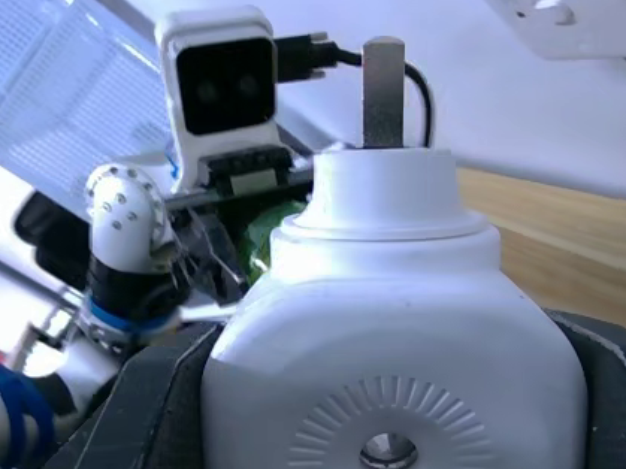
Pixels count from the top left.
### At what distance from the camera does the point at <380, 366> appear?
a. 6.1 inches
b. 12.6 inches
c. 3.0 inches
c. 3.0 inches

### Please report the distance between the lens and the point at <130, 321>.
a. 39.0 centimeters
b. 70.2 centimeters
a. 39.0 centimeters

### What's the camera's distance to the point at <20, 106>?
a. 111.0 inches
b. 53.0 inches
b. 53.0 inches

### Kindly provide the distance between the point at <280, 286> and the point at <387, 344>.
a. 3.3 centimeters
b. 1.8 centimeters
b. 1.8 centimeters

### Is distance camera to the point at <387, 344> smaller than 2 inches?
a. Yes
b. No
b. No

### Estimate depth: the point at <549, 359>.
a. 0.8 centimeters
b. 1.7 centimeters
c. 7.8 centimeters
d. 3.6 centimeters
c. 7.8 centimeters

